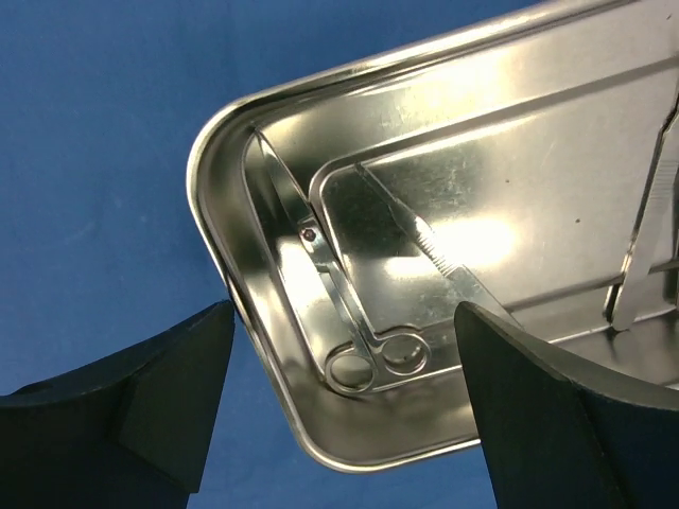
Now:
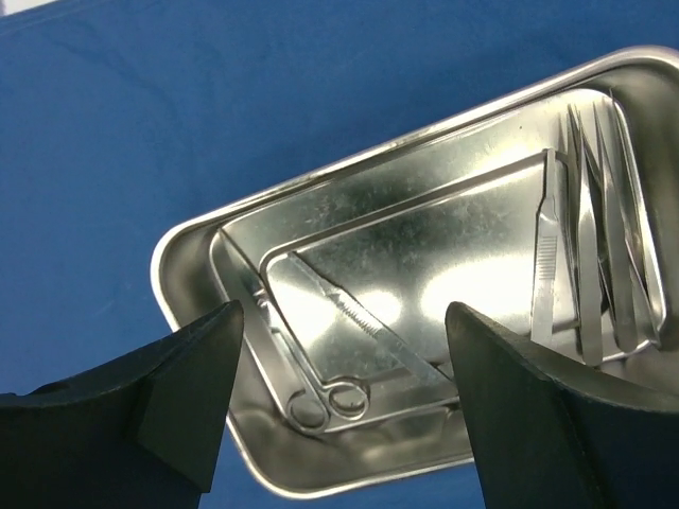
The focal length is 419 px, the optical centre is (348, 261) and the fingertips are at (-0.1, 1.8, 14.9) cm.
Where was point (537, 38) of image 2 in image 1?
out of view
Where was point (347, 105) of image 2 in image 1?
out of view
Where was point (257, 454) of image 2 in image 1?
[304, 418]
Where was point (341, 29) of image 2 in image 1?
out of view
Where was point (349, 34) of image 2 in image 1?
out of view
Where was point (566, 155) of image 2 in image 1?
out of view
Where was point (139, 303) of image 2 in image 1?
[134, 226]
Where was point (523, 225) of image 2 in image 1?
[640, 143]
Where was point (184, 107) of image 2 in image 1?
out of view
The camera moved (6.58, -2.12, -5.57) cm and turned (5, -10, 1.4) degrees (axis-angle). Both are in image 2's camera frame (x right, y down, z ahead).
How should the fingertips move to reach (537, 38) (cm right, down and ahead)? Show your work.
Same point in image 1: out of view, so can't triangulate
Depth by eye: about 18.9 cm
Right of the camera: about 8.7 cm
Down from the camera: about -10.2 cm
Offset = (right, down, depth) - fingertips = (8.7, -10.2, 18.9) - (-0.1, 1.8, 14.9) = (8.8, -12.0, 4.0) cm
Would closing now pinch that exact spot? no
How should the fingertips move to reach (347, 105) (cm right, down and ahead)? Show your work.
Same point in image 1: out of view, so can't triangulate
Depth by eye: about 20.8 cm
Right of the camera = (x - centre x) * depth / focal length = (347 - 348) * 20.8 / 419 = 0.0 cm
Down from the camera = (y - centre y) * depth / focal length = (105 - 261) * 20.8 / 419 = -7.7 cm
Offset = (right, down, depth) - fingertips = (0.0, -7.7, 20.8) - (-0.1, 1.8, 14.9) = (0.1, -9.5, 5.9) cm
Would closing now pinch that exact spot? no
